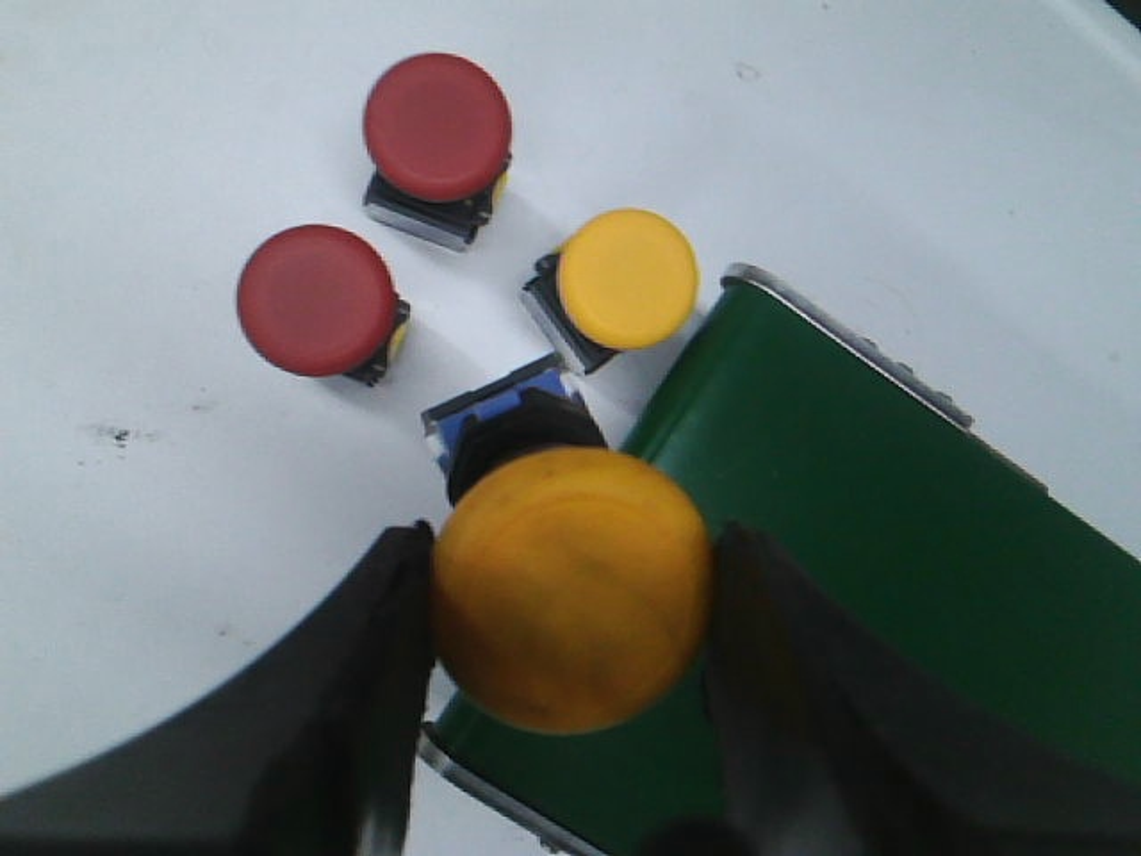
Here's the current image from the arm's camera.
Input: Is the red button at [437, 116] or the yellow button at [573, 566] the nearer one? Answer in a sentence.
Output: Measured from the camera, the closer of the red button at [437, 116] and the yellow button at [573, 566] is the yellow button.
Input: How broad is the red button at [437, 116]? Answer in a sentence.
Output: Edge to edge, the red button at [437, 116] spans 0.037 meters.
